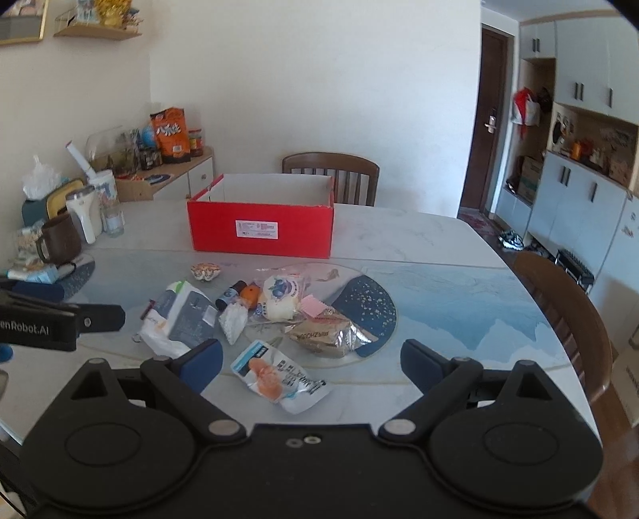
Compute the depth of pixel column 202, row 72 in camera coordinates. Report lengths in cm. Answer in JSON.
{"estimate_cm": 113.7}
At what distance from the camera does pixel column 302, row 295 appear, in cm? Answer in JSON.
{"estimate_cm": 48.3}
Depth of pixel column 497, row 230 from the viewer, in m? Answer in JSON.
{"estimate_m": 2.639}
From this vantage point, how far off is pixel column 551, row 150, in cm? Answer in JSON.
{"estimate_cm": 180.1}
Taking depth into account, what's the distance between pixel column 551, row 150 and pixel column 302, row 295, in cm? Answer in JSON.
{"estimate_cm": 271.3}
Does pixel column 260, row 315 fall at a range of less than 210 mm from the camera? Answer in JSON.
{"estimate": false}
